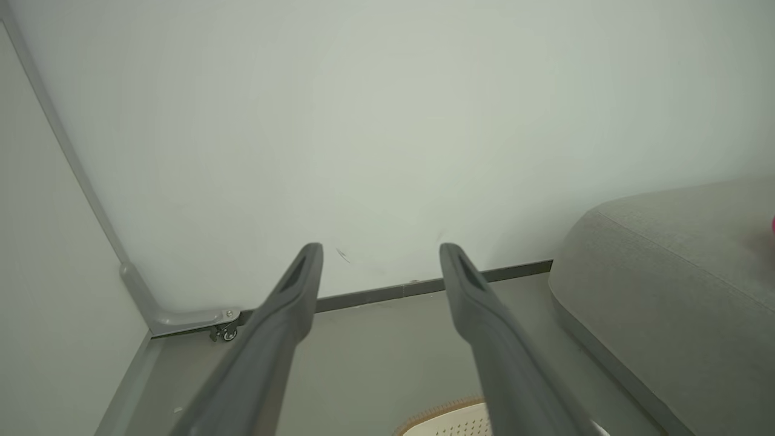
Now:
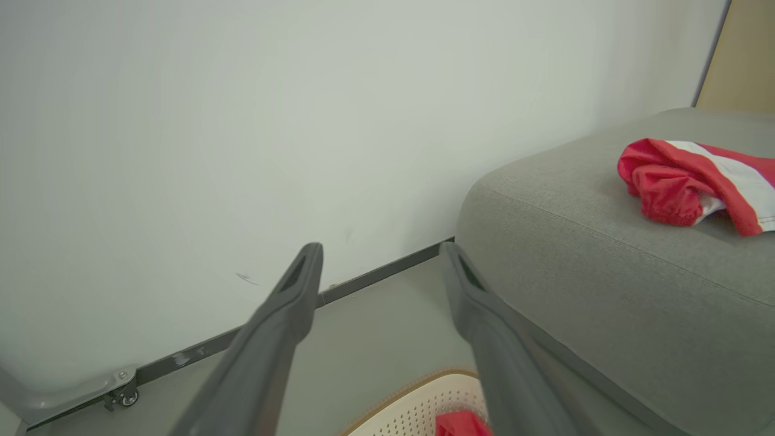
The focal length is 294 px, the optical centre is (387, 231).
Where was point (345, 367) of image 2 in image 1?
[416, 361]
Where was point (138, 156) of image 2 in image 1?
[286, 133]
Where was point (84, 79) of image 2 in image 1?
[260, 61]
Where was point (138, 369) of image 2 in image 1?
[241, 312]
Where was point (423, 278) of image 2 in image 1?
[505, 295]
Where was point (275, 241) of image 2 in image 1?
[376, 228]
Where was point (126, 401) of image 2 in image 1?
[226, 336]
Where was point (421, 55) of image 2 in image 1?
[556, 70]
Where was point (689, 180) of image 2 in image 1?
out of view
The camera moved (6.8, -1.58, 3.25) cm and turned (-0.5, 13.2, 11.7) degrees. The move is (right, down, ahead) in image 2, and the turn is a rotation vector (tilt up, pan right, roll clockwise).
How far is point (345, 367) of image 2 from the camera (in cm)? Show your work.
In image 1: (416, 361)
Lens distortion: small
Without the rotation = (416, 361) rotated by (0.5, -13.2, -11.7) degrees = (374, 356)
Shift in x = 374 − 345 = 29 px
Pixels from centre = 374 − 387 = -13 px
Depth = (focal length × move right − pixels from centre × move ahead) ÷ shift = (294 × 6.8 − (-13) × 3.25) ÷ 29 = (1999.2 − (-42.25)) ÷ 29 = 2041.45 ÷ 29 = 70.4 cm
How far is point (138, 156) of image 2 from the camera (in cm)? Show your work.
In image 1: (286, 133)
Lens distortion: too large to triangulate
Depth ≈ 53.1 cm
